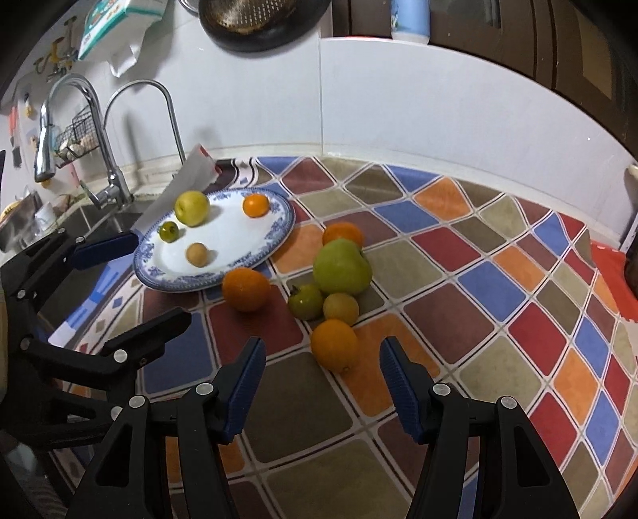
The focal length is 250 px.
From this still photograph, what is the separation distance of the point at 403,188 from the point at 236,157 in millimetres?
294

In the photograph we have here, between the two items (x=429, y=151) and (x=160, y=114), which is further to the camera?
(x=160, y=114)

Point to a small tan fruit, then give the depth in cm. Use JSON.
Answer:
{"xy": [197, 254], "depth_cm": 23.5}

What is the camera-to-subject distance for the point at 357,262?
18.8cm

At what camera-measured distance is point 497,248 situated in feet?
0.86

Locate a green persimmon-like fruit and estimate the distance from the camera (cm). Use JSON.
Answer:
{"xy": [304, 301], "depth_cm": 18.5}

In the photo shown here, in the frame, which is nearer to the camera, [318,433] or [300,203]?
[318,433]

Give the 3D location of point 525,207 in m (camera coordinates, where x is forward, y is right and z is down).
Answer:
(0.286, 0.327, -0.108)

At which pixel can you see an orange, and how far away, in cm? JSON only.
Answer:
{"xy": [333, 344], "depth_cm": 15.5}

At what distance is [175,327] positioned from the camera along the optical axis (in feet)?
0.37

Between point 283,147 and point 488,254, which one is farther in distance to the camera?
point 283,147

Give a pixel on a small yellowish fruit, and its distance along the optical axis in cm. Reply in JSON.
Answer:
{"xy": [340, 308], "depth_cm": 17.9}

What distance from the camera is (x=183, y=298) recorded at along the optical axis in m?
0.22

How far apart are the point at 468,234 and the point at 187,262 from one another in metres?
0.35

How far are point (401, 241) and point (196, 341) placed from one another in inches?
9.29

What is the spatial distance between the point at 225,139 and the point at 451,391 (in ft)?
1.62

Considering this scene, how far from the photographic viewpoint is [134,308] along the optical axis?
0.21 metres

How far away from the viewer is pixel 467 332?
7.21 inches

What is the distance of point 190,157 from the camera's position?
1.119 feet

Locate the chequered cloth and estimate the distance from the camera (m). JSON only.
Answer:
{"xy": [498, 288], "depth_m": 0.216}

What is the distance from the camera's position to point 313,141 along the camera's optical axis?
36.6cm

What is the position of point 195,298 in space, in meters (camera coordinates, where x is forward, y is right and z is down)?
(0.218, -0.124, 0.024)
